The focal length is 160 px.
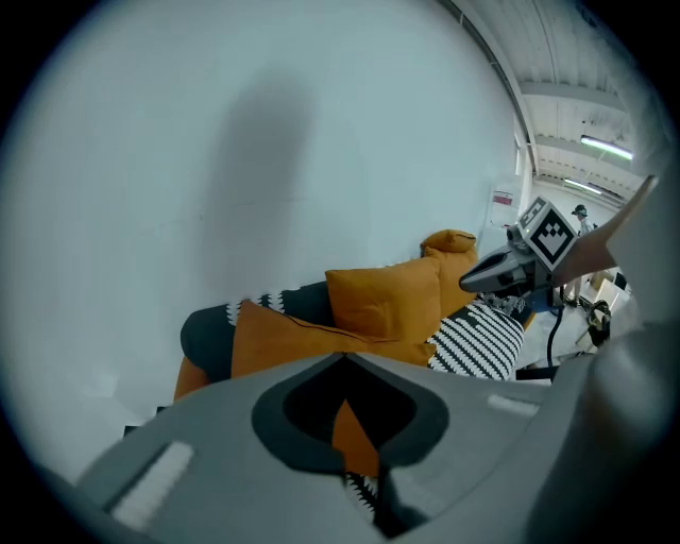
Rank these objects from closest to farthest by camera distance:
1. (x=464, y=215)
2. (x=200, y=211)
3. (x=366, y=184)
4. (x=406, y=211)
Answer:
(x=200, y=211)
(x=366, y=184)
(x=406, y=211)
(x=464, y=215)

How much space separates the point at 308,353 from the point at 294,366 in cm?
29.4

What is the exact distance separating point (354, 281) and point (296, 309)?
21.6 centimetres

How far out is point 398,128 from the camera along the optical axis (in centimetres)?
49.2

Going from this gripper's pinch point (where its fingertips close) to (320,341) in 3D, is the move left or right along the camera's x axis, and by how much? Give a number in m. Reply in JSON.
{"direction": "left", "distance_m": 0.062}

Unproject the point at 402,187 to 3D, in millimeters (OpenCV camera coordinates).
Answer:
(254, -361, 610)

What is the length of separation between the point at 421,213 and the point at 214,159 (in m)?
0.841

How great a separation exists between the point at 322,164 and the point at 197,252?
458mm

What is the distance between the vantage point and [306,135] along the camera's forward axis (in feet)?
1.252

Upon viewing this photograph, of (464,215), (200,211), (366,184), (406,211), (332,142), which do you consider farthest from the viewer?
(464,215)

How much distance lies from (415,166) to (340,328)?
74.9 cm

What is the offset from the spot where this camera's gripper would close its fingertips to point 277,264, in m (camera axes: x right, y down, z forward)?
(-0.219, -0.080, 0.389)

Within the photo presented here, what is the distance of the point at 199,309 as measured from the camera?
413 mm

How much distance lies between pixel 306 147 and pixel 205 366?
0.735 meters

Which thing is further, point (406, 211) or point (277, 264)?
point (406, 211)

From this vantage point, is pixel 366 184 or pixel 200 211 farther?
pixel 366 184

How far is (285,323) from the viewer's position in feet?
1.319

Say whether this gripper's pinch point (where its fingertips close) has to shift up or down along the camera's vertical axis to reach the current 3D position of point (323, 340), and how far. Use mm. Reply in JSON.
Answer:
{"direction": "down", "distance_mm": 115}

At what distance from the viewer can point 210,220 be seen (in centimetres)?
35.6

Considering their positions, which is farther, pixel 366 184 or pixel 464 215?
pixel 464 215

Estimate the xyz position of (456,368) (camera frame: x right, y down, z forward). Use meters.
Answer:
(0.458, 0.387, 0.505)

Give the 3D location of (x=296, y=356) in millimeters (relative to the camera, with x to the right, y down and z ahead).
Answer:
(-103, 192, 331)

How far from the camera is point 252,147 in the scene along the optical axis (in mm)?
332

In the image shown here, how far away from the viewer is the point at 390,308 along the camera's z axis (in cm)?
51.3

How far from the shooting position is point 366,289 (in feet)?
1.604

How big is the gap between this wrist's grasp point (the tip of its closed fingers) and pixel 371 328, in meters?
0.419

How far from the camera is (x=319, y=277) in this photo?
1.944 feet
